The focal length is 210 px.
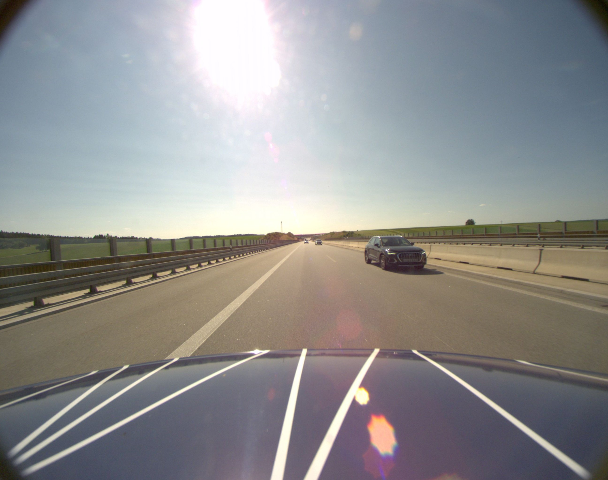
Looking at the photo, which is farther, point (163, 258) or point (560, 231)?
point (560, 231)

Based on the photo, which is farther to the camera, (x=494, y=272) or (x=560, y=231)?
(x=560, y=231)

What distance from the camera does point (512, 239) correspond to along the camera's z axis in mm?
21758

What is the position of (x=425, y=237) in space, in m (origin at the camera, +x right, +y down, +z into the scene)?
(22.41, -0.97, 39.71)

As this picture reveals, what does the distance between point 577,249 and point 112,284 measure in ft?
97.0

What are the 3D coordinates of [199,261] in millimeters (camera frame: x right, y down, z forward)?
(-6314, 1162, 12700)

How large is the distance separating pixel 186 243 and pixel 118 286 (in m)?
6.62

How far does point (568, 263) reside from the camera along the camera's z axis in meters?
6.09

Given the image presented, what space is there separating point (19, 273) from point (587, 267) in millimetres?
15274

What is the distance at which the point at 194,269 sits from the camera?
12.8 meters

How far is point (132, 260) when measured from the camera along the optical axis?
9573mm

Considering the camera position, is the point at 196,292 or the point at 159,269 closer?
the point at 196,292

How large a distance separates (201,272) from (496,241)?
29082 millimetres

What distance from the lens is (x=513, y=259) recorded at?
7.71 metres

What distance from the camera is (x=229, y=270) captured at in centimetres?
1252

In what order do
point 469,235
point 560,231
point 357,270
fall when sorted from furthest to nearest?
point 469,235 > point 560,231 > point 357,270

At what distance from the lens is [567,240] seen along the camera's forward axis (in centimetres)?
1714

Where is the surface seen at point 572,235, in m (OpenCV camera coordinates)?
(22.20, -0.56, 17.73)

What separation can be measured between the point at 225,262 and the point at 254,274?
7054mm

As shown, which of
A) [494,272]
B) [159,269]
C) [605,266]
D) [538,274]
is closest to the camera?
[605,266]

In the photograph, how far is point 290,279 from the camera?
8945mm

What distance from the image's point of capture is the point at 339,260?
15.7 metres

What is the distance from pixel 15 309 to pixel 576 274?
15.0m
